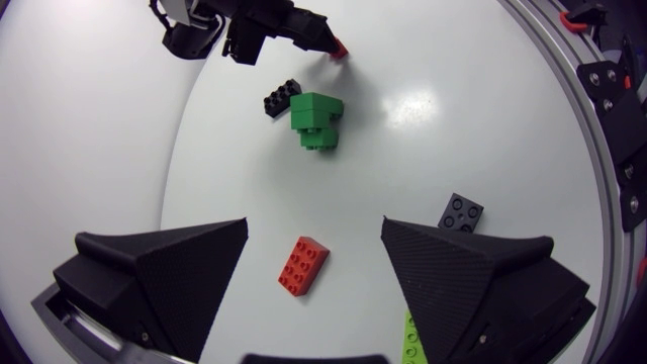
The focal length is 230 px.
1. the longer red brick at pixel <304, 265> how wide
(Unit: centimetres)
3.6 centimetres
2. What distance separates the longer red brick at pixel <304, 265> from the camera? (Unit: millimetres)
226 millimetres
